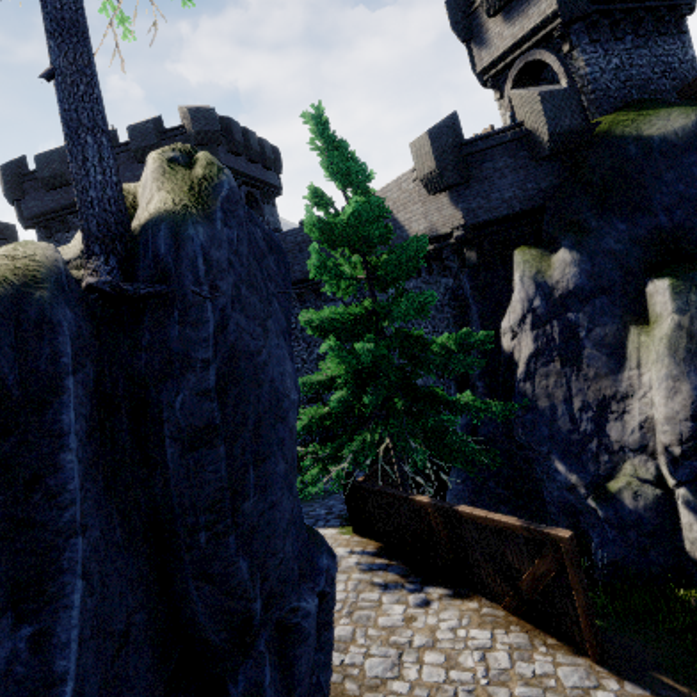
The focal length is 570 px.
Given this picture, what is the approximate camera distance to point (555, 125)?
49.1ft

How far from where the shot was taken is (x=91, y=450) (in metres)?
2.74

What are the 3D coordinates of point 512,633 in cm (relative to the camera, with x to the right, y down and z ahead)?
(268, 446, 982)

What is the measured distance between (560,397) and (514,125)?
7.97m

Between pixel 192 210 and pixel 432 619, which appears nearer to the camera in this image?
pixel 192 210

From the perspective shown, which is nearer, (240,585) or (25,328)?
(25,328)

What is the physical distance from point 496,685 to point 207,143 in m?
24.6

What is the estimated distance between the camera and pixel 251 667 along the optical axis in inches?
138

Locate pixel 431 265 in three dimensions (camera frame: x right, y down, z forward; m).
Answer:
(3.12, -3.21, 20.87)

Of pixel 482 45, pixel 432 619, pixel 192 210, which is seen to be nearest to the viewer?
pixel 192 210

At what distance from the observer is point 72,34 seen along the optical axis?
3.55 metres

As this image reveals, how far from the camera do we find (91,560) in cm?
260

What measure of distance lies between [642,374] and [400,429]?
569cm

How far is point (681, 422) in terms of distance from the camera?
1195 cm

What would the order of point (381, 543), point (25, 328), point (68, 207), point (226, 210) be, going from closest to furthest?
point (25, 328) < point (226, 210) < point (381, 543) < point (68, 207)

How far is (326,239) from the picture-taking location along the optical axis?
44.8 ft

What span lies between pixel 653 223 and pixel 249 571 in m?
14.2

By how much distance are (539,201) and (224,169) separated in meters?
14.3

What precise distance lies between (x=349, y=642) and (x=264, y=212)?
2739 cm

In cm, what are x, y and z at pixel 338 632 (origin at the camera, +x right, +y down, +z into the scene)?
(-12, 454, 1024)

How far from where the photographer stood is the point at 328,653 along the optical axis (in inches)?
220

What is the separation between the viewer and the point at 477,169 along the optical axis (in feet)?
54.7

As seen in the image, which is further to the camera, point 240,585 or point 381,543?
point 381,543
